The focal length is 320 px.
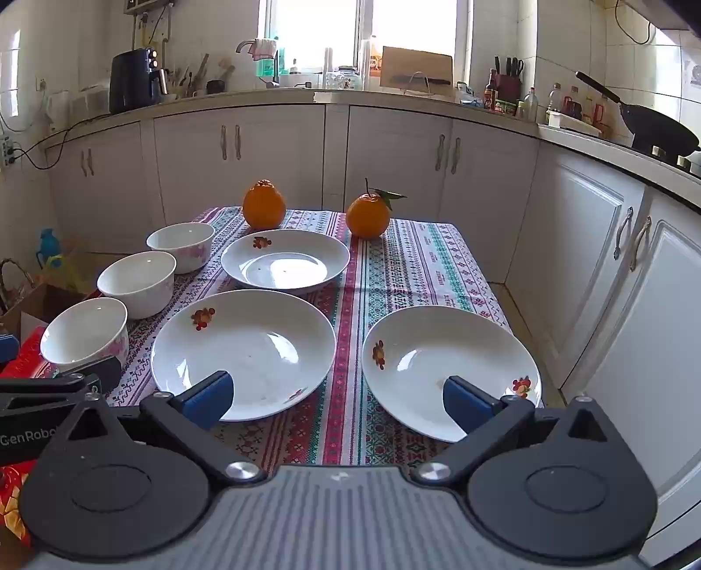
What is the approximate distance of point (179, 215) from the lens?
1291 mm

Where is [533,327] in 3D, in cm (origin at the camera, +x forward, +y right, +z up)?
(105.1, 71.8, -9.9)

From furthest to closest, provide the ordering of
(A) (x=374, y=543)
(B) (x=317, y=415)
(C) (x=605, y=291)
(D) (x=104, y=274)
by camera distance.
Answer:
(C) (x=605, y=291)
(D) (x=104, y=274)
(B) (x=317, y=415)
(A) (x=374, y=543)

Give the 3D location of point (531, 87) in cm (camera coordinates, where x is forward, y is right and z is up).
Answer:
(102.0, 84.3, 93.4)

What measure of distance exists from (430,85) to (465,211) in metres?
0.659

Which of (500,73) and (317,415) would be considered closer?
(317,415)

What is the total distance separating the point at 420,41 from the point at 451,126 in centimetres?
73.6

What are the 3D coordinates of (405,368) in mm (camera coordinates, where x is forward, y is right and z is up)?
(316, 65, -67)

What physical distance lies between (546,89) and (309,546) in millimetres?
1640

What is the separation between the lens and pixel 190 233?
1.560 ft

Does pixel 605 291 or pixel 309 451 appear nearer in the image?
pixel 309 451

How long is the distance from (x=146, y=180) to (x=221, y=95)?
0.531m

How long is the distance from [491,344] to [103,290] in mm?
441

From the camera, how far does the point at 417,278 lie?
1.551 feet

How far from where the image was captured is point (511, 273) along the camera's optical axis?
1263mm

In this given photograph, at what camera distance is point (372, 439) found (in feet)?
0.815

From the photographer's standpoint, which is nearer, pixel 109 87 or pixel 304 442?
pixel 304 442

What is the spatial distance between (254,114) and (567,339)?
4.294ft

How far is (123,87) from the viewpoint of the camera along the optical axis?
3.130ft

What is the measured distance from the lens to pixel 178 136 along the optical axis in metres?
1.091

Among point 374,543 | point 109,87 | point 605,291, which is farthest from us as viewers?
point 109,87

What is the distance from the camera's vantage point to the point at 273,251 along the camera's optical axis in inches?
19.57

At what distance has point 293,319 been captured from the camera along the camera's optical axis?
0.344 metres
